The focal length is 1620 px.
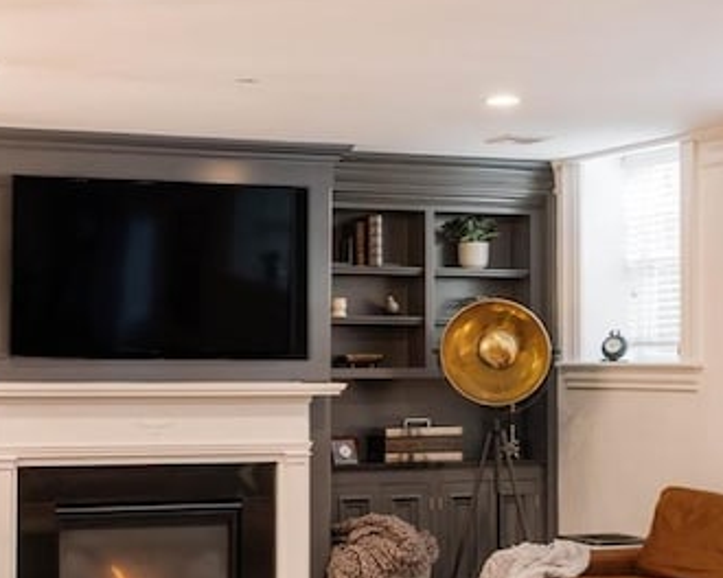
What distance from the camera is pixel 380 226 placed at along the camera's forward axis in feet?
28.1

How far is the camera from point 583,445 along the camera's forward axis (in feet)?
28.3

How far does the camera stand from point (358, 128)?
7560mm

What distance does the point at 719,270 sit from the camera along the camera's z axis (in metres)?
7.60

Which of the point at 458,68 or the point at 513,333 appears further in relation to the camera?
the point at 513,333

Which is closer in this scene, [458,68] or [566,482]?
[458,68]

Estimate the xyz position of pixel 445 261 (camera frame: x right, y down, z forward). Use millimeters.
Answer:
(456, -147, 8890)

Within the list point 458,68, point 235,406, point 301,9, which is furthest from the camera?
point 235,406

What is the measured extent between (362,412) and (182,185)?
174 centimetres

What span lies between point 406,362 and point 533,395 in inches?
27.7

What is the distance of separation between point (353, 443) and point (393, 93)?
2.57 metres

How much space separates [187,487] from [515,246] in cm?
242

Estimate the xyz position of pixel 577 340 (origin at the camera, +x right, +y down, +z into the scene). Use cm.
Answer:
(113, 27, 866)

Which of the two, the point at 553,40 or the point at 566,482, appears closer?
the point at 553,40

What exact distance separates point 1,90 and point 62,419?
5.59 feet

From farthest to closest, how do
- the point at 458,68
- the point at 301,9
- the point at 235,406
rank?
the point at 235,406
the point at 458,68
the point at 301,9

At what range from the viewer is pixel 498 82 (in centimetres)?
636

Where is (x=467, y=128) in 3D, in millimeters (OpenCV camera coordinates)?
(487, -741, 7594)

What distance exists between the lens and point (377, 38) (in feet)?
18.1

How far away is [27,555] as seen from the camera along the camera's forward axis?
7.37 meters

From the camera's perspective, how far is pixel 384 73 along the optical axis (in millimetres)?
6159

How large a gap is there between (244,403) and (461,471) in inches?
55.4

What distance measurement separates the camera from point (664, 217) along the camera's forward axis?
27.5 ft
